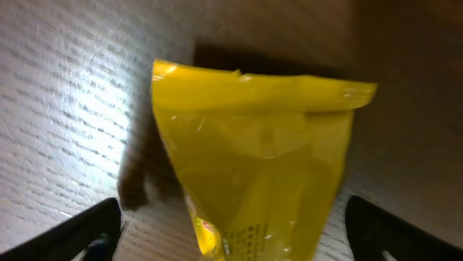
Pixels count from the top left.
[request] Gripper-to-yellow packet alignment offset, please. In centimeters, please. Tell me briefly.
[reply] You'd go 0.8 cm to the right and 4.2 cm up.
